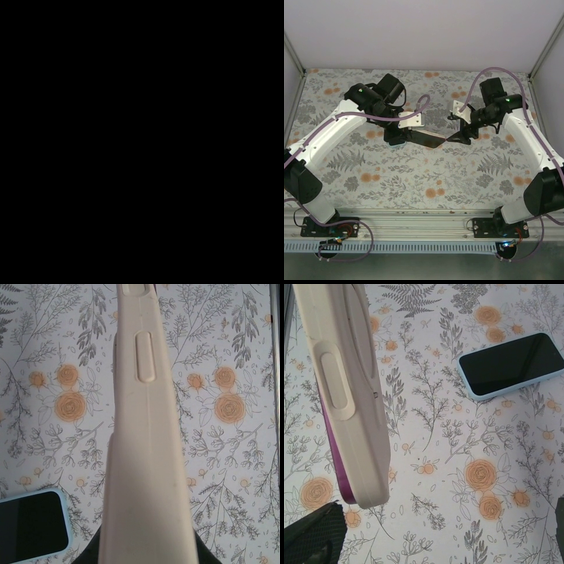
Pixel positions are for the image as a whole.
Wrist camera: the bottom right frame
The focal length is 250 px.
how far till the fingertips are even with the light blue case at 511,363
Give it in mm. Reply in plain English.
Along the tool axis, the light blue case at 511,363 sits beyond the tool tip by 294 millimeters.
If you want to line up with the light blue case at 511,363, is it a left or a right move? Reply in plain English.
In this image, the light blue case at 511,363 sits on the gripper's right.
